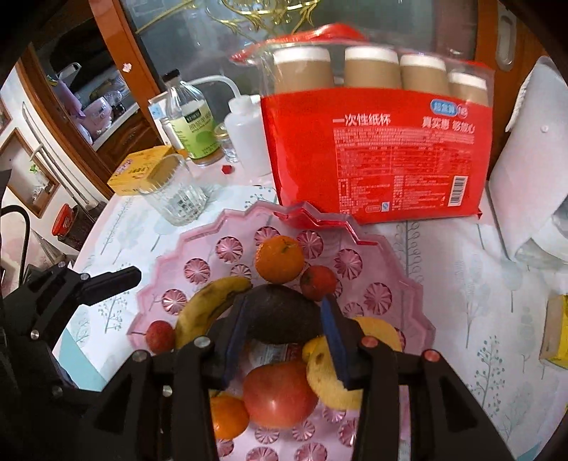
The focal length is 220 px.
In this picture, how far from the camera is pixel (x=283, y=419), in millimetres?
Approximately 126 millimetres.
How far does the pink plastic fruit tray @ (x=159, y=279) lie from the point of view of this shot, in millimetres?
Approximately 199 millimetres.
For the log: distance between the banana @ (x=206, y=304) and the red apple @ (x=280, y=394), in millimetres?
Approximately 108 millimetres.
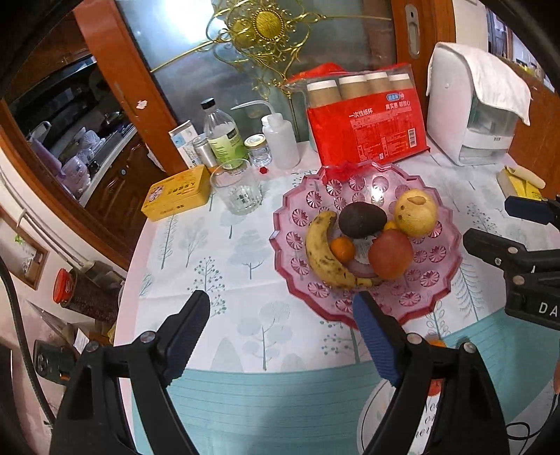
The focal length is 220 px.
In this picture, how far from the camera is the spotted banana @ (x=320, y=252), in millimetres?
Approximately 283 millimetres.
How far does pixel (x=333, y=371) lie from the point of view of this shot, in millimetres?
Approximately 239 millimetres.
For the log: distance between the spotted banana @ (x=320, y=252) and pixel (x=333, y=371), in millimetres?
Approximately 164 millimetres.
